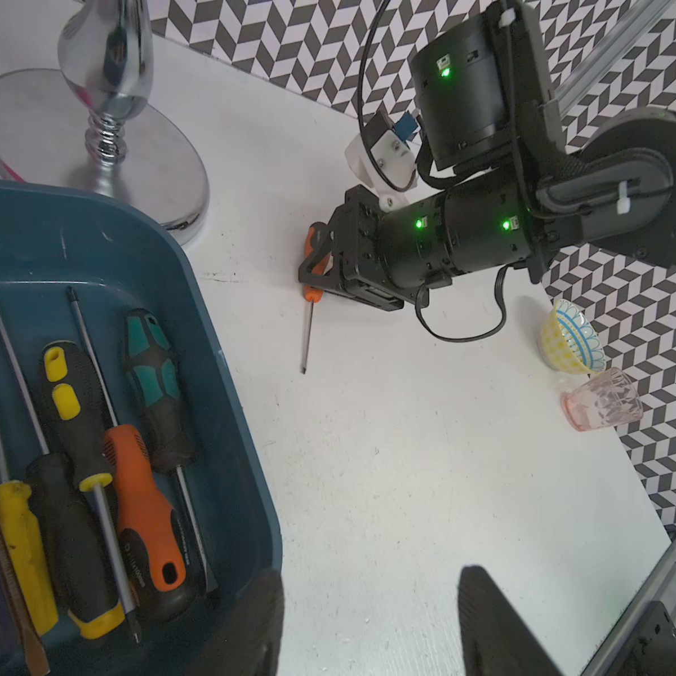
The orange screwdriver at x=311, y=292 lies ahead of the gripper tips, along the gripper axis, by 29 cm.
From the hand's current position, the orange screwdriver at x=311, y=292 is to the left.
